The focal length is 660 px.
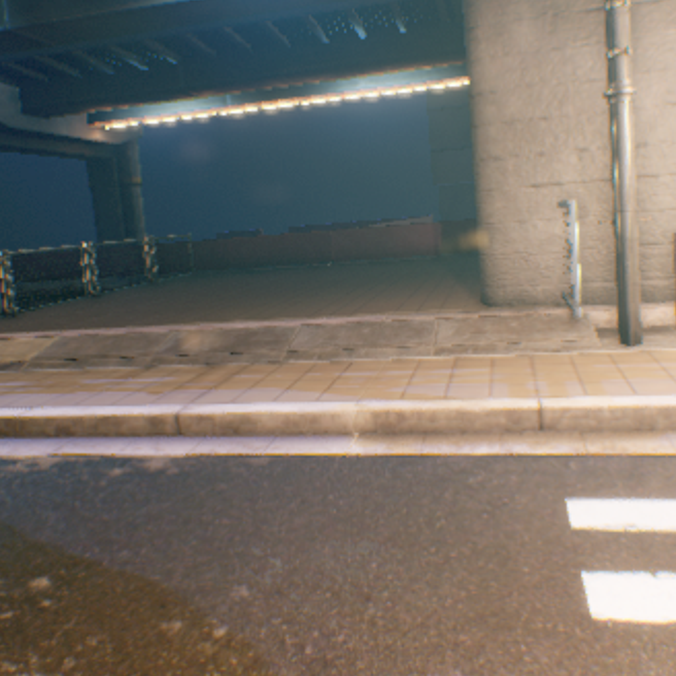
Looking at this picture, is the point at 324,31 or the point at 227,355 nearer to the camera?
the point at 227,355

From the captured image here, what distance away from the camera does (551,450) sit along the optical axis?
4432 mm

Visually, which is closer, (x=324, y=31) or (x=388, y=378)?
(x=388, y=378)

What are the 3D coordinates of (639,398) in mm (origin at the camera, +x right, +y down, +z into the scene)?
(2149, 416, 4677)

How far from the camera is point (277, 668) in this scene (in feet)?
8.57

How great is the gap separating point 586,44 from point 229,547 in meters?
6.81

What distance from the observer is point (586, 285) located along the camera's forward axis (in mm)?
7888

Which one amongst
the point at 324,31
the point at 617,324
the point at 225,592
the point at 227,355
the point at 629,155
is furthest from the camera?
the point at 324,31

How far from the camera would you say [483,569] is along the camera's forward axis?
123 inches

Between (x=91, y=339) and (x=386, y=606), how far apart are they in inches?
254

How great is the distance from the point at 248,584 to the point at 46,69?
3309 centimetres

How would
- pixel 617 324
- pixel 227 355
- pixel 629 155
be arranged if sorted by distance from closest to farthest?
pixel 629 155, pixel 617 324, pixel 227 355

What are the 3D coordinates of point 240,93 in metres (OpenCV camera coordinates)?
(-4.77, -12.03, 31.50)

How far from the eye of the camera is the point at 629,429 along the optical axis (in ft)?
15.1

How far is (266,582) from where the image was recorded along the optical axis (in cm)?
321

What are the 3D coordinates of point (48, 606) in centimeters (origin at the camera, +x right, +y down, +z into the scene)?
(-133, 122, 319)

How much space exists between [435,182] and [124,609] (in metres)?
47.9

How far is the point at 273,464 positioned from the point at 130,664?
204 centimetres

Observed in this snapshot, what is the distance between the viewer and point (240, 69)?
29161 millimetres

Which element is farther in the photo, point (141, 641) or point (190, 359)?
point (190, 359)

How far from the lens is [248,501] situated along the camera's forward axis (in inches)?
162

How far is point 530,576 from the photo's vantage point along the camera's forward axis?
9.98 ft

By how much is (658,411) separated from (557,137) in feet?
14.0
